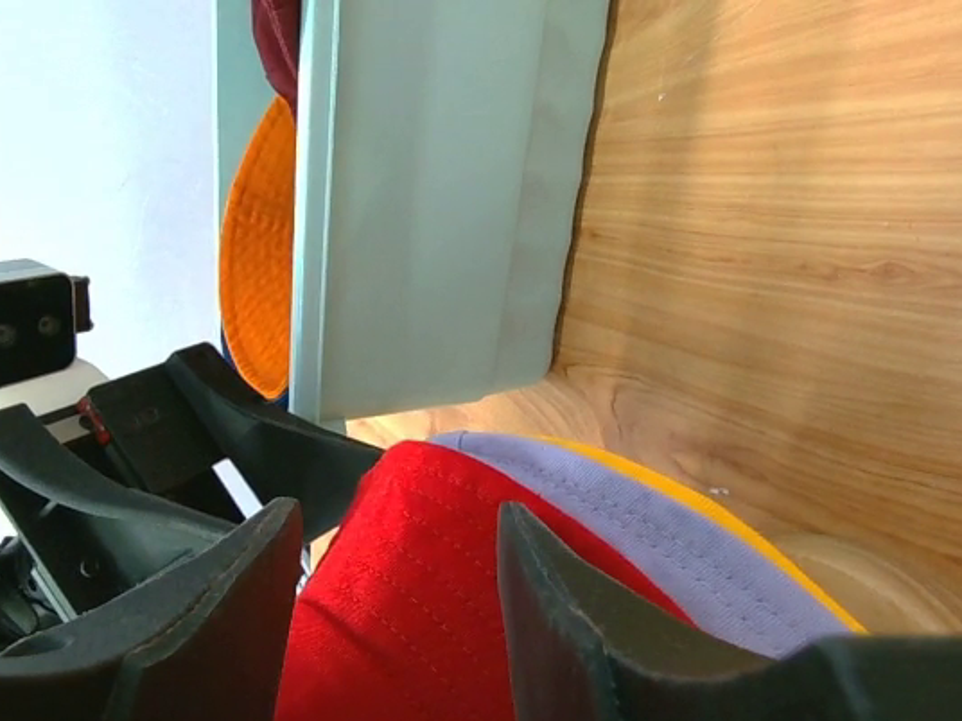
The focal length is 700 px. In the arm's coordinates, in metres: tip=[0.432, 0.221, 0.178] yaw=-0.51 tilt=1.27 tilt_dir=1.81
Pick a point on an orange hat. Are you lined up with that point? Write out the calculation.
Orange hat: at (262, 251)
Spot straight below the gripper: (877, 470)
Gap right in the image ≈ -0.300 m
Gap up in the image ≈ 0.100 m
Image right, in the arm's axes = (cos(yaw), sin(yaw)) = (cos(-0.51), sin(-0.51)) = (0.873, -0.488)
Image up, in the arm's axes = (-sin(yaw), cos(yaw)) = (0.488, 0.873)
Move = gap right * image right + gap up * image up = -0.300 * (0.873, -0.488) + 0.100 * (0.488, 0.873) = (-0.213, 0.234) m
New position = tip + move = (0.432, 0.221) + (-0.213, 0.234) = (0.219, 0.455) m
Distance to move = sqrt((-0.213)^2 + 0.234^2) = 0.316 m
Lined up (within 0.02 m)? 0.316 >= 0.02, so no
